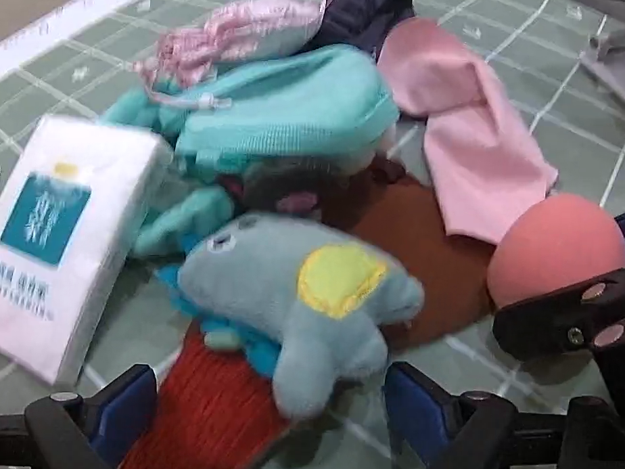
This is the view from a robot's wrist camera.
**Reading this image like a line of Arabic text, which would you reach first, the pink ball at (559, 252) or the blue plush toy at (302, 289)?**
The pink ball.

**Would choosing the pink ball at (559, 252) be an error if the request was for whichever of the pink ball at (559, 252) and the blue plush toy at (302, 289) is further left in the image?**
Yes.

